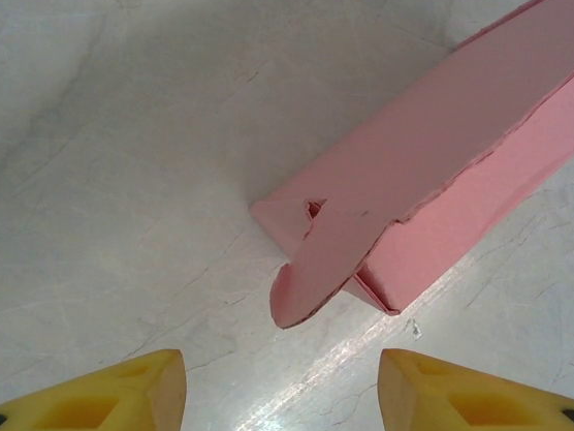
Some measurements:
**Question:** please estimate depth for the point at x=561, y=419
In millimetres, please. Tell me briefly.
**Answer:** Looks like 61 millimetres.

**Question:** Please tell me the depth of the point at x=377, y=92 as seen from the camera. In millimetres, please. Tell me briefly.
**Answer:** Approximately 226 millimetres.

**Question:** Could you estimate how far the point at x=193, y=235 is from the camera in millimetres? Tell me briefly.
**Answer:** About 204 millimetres from the camera.

**Question:** How far does the camera sit from the point at x=438, y=356 in millimetres? Tell me briefly.
**Answer:** About 236 millimetres from the camera.

**Question:** The point at x=11, y=90 and the point at x=530, y=274: which is further from the camera? Tell me briefly.
**Answer:** The point at x=530, y=274, I'd say.

**Question:** distance from camera to the point at x=39, y=324 in millimetres? Answer in a sentence.
**Answer:** That's 188 millimetres.

